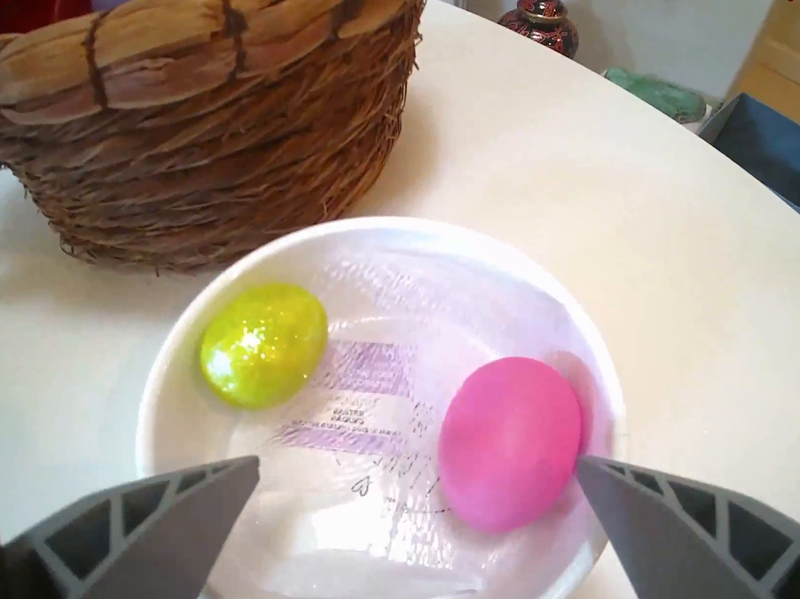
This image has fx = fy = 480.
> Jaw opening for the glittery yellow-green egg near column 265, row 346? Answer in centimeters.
4.3 centimeters.
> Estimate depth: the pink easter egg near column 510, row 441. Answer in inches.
5.1 inches.
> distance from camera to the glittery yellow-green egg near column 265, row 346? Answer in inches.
5.6 inches.
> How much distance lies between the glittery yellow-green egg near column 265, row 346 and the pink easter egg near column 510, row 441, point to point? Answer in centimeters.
7.6 centimeters.
